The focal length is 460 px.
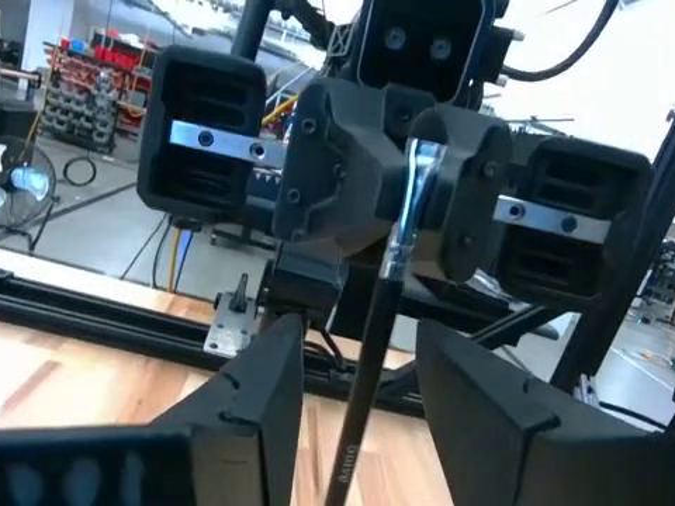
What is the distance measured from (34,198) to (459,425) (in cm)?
309.9

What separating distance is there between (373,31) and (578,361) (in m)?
0.506

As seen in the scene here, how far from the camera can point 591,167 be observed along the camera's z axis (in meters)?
0.174

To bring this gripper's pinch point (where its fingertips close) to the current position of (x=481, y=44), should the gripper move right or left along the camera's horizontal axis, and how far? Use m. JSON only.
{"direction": "right", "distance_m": 0.050}

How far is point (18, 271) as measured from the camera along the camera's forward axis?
0.528 metres

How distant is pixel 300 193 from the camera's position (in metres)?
0.156

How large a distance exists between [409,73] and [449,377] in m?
0.143

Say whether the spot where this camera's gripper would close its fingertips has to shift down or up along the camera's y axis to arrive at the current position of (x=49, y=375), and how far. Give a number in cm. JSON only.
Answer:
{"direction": "down", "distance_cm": 9.1}

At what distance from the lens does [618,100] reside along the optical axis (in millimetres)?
3427

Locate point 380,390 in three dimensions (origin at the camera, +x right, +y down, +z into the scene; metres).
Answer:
(0.049, 0.159, 0.527)

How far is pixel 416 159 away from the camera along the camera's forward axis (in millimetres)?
109

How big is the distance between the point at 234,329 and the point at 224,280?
8.231 ft

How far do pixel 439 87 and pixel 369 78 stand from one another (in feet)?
0.097

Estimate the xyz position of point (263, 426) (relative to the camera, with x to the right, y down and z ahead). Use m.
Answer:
(-0.010, 0.024, 0.061)

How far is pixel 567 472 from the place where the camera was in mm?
53

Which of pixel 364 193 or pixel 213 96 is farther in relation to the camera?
pixel 213 96

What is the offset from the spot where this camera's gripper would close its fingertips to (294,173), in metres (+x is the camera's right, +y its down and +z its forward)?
(-0.022, -0.047, 0.046)

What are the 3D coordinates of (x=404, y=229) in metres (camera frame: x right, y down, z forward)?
(0.015, -0.005, 0.104)

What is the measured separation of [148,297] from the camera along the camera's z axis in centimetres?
58.6

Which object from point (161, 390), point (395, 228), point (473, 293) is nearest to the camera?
point (395, 228)

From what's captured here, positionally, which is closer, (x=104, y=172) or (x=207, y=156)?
(x=207, y=156)

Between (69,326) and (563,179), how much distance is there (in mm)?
479

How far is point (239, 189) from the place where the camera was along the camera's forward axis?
0.178 m

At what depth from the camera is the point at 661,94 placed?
3357 millimetres

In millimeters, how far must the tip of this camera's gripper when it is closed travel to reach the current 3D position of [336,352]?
476

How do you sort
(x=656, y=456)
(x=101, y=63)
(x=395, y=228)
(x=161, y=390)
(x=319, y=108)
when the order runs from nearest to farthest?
(x=656, y=456), (x=395, y=228), (x=319, y=108), (x=161, y=390), (x=101, y=63)
